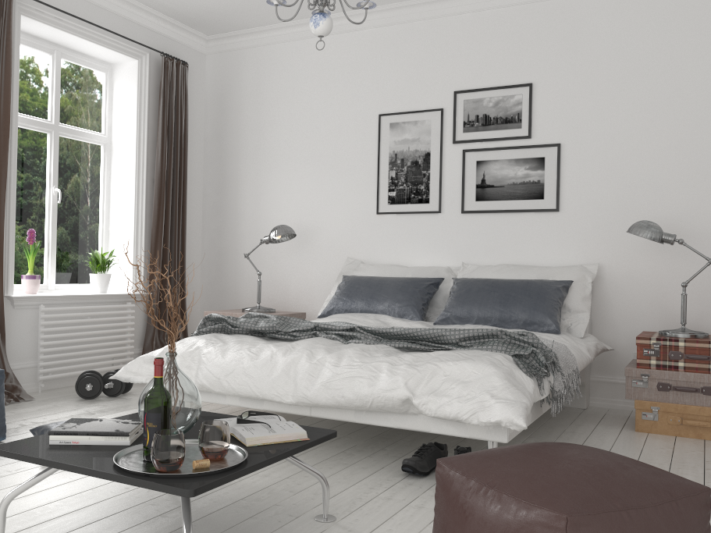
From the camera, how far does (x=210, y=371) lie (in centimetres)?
342

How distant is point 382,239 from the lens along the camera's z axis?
18.4 feet

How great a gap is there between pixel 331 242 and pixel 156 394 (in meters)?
3.84

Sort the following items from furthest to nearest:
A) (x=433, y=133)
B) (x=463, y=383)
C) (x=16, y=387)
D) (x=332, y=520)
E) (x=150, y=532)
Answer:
(x=433, y=133) > (x=16, y=387) > (x=463, y=383) > (x=332, y=520) > (x=150, y=532)

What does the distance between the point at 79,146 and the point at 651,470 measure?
16.6 feet

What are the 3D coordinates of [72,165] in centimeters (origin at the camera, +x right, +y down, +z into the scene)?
(-228, -81, 552)

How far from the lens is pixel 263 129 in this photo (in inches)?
242

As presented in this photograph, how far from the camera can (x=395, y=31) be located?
220 inches

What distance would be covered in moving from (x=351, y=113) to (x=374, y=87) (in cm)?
28

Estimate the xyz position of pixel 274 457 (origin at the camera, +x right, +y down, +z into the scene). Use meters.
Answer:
(-0.25, 0.59, 2.13)

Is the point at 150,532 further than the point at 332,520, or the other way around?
the point at 332,520

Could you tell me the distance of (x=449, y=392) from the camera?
2882 millimetres

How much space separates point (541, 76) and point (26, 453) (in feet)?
14.0

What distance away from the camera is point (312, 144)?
5.91 meters

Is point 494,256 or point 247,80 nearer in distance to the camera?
point 494,256

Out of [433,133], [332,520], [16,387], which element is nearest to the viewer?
[332,520]

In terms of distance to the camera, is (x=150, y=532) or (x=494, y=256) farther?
(x=494, y=256)

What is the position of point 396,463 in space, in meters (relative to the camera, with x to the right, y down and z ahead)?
(0.19, 0.92, 3.23)

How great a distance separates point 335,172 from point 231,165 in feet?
3.58

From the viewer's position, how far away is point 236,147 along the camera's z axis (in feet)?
20.5

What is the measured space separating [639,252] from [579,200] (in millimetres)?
536

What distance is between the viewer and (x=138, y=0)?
5.51 metres

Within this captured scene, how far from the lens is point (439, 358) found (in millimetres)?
3060
